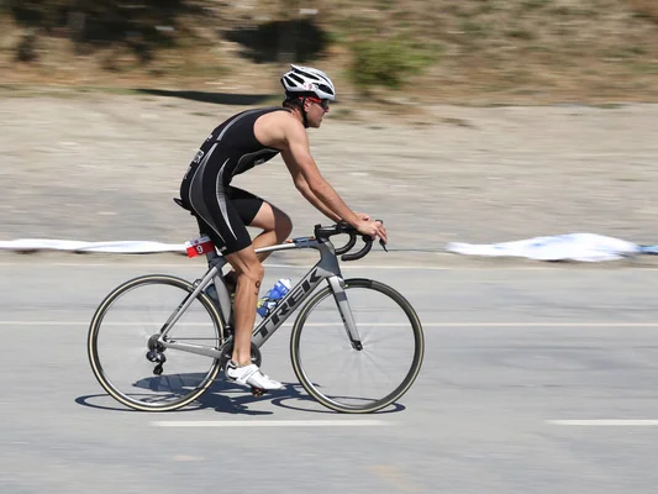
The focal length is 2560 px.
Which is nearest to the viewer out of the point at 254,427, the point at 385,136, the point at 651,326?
the point at 254,427

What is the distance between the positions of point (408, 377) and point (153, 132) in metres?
24.4

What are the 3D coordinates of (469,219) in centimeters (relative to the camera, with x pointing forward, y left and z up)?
(2921, -160, 32)

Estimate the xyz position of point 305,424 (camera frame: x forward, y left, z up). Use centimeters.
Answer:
(1336, 12, -92)

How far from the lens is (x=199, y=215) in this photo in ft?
43.8

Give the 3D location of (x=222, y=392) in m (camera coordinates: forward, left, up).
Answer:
(14.70, 0.61, -0.83)

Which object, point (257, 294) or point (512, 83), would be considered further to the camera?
point (512, 83)

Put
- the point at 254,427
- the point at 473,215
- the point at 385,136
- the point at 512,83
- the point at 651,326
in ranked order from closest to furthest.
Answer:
1. the point at 254,427
2. the point at 651,326
3. the point at 473,215
4. the point at 385,136
5. the point at 512,83

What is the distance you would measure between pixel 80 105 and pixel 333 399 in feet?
87.6

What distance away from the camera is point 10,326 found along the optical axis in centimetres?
1830

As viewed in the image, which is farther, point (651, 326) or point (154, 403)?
point (651, 326)

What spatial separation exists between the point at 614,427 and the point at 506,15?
147 feet

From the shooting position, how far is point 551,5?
58.4m

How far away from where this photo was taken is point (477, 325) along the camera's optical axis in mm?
19084

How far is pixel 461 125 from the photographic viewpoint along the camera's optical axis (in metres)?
41.6

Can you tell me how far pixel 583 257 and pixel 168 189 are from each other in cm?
776

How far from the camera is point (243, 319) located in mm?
13514

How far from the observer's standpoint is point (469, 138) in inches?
1565

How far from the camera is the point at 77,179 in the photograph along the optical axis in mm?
31657

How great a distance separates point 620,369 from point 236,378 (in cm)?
362

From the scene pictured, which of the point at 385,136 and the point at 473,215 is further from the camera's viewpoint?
the point at 385,136

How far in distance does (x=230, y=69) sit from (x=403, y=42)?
5.58 meters

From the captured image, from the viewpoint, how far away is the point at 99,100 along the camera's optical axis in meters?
41.3
